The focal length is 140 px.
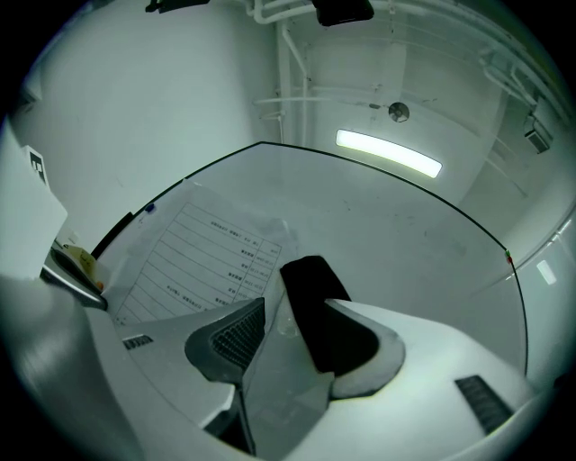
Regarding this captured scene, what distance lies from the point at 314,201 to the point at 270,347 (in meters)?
0.24

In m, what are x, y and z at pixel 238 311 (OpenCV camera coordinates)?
(-0.035, 0.054, 0.081)

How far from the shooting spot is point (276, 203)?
259mm

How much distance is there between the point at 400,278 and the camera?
0.16m

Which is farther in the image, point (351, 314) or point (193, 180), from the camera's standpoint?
point (193, 180)

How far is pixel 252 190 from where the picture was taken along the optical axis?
29.0cm

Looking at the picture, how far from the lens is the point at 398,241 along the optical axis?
0.663 ft

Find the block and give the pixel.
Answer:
[316,311]

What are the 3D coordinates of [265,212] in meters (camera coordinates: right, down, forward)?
(-0.046, -0.033, 0.240)

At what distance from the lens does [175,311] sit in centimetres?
12.7

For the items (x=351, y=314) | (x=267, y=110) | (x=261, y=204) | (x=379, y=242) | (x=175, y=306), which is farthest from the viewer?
(x=267, y=110)

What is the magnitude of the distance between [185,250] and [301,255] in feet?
0.60

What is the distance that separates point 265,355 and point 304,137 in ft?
8.31

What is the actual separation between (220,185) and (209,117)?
1.56 meters

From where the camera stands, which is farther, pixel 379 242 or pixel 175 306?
pixel 379 242

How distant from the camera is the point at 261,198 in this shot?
0.27 metres

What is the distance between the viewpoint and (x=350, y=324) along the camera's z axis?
0.226 feet

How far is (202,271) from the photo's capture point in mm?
164
